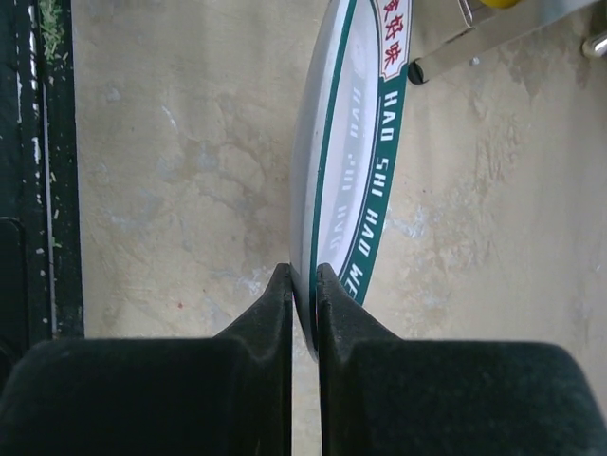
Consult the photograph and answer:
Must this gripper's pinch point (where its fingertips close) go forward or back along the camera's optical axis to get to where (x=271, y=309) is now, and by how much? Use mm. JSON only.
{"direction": "back", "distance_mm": 49}

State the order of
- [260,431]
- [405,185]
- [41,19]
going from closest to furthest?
[260,431], [41,19], [405,185]

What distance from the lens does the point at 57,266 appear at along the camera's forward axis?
25.5 centimetres

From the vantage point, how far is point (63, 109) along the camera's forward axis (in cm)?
25.1

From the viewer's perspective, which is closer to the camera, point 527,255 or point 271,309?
point 271,309

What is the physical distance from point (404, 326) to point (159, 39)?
12.54 inches

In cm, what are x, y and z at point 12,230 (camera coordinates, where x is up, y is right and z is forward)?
(0.2, -19.6, 24.2)

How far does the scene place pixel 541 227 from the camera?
1.366 ft

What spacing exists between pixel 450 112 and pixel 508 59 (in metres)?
0.099

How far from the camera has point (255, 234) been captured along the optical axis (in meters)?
0.302

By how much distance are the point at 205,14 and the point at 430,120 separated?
0.217 meters

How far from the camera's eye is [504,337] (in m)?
0.405

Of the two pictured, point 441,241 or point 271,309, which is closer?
point 271,309

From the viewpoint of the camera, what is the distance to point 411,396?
0.032m

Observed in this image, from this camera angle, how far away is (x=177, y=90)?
0.277m

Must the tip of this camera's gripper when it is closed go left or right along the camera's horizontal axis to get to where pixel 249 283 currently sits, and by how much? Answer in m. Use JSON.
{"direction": "left", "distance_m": 0.047}

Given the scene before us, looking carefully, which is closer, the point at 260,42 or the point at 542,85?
the point at 260,42

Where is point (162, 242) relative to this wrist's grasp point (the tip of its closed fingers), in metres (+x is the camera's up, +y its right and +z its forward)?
(0.009, -0.109, 0.128)

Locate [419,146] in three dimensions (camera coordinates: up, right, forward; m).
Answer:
(0.082, 0.105, 0.354)

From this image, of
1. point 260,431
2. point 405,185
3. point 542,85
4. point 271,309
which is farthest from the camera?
point 542,85

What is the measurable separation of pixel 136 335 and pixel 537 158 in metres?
0.435

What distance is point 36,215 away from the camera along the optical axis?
246mm

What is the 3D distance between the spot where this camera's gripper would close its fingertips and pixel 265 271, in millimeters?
162

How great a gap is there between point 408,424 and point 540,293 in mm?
468

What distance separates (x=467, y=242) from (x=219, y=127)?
264mm

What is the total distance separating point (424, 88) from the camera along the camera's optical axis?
352 millimetres

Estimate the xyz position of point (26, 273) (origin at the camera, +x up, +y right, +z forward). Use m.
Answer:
(-0.027, -0.190, 0.246)
